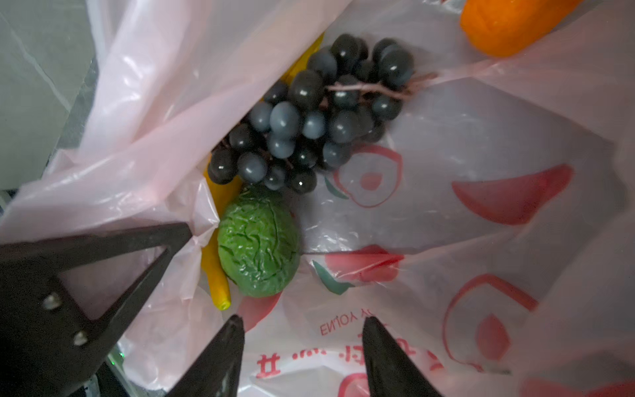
(1) distance from fingertips to the wrinkled green fruit at (257,247)?
1: 0.8 inches
2: 2.4 inches
3: 1.4 inches
Solution: 2: 2.4 inches
